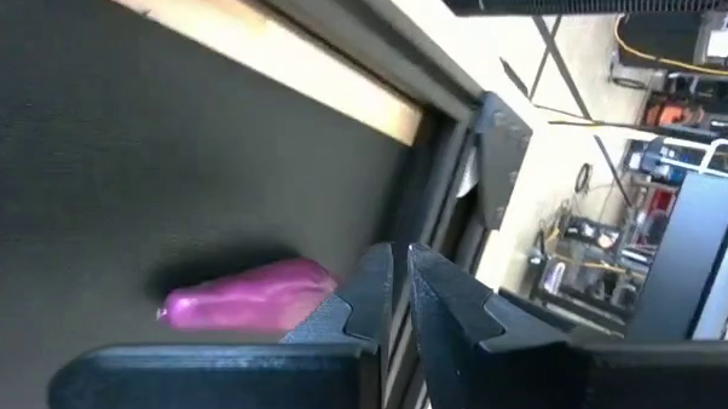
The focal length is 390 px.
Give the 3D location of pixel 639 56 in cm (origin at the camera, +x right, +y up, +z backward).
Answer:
(219.7, 118.3, -304.6)

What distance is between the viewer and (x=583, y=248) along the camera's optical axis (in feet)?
10.241

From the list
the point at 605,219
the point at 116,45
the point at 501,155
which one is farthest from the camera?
the point at 605,219

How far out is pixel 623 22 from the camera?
2903mm

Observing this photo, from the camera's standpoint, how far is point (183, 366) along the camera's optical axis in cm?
3.4

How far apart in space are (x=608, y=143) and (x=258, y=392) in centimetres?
423.1

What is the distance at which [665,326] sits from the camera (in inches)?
15.29

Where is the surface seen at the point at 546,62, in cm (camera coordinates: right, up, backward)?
(101.4, 79.1, -214.4)

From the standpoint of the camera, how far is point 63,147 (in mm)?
84

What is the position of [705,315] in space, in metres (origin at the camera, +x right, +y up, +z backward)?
(0.335, -0.108, -0.374)

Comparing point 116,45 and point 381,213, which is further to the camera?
point 381,213

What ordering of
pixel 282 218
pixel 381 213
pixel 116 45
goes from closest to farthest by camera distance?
1. pixel 116 45
2. pixel 282 218
3. pixel 381 213

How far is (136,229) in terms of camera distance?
0.099 meters

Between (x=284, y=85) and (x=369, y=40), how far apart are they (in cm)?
2.9

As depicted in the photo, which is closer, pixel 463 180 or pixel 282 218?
pixel 282 218

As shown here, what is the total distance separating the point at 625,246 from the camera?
123.31 inches

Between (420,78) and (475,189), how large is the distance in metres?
0.084

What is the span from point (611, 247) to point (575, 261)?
411 millimetres

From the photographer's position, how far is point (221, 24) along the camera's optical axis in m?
0.100

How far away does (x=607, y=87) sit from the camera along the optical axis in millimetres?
3128

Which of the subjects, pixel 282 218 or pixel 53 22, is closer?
pixel 53 22

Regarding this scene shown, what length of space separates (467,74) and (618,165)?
4.320 meters
